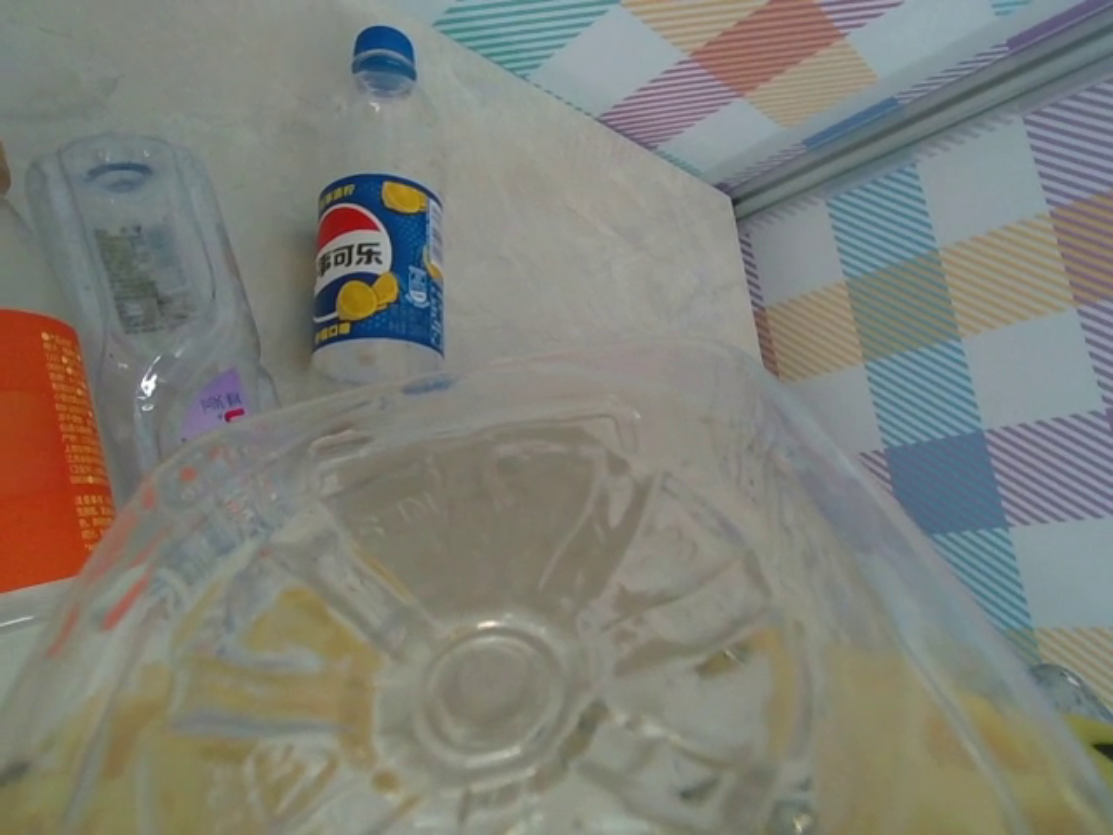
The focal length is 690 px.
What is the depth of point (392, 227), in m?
0.29
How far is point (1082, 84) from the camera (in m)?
0.57
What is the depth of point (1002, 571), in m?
0.60
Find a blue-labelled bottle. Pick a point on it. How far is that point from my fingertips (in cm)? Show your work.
Where the fingertips would meet: at (552, 678), depth ≈ 9.3 cm
Blue-labelled bottle: at (379, 213), depth ≈ 28.9 cm
Forward = object depth − fingertip depth = 28.9 − 9.3 = 19.6 cm
Right of the fingertips ≈ -7.1 cm
Down from the fingertips ≈ -12.3 cm
Straight-line distance = √(forward² + right² + down²) = √(19.6² + (-7.1)² + (-12.3)²) = 24.2 cm
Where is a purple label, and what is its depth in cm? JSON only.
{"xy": [218, 404], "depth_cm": 22.1}
